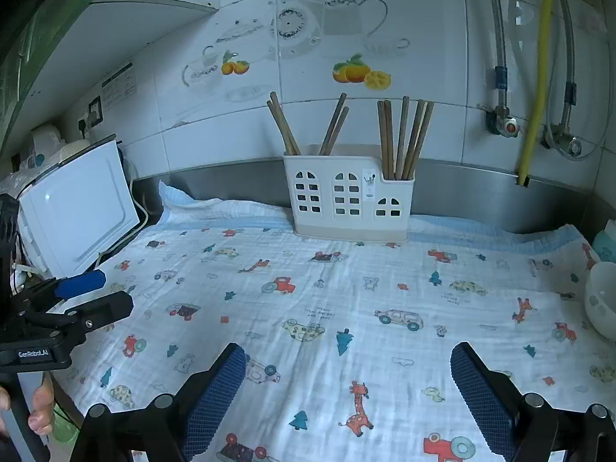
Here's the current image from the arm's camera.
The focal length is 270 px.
Question: Say the depth of the cartoon-print cloth at column 348, row 432. Report lengths in millimeters. A rough figure will do. Digits only.
Answer: 197

Question: For my lab report, what is the width of the white holder at column 343, row 198 in millimeters? A rough figure will do. Digits only.
Answer: 187

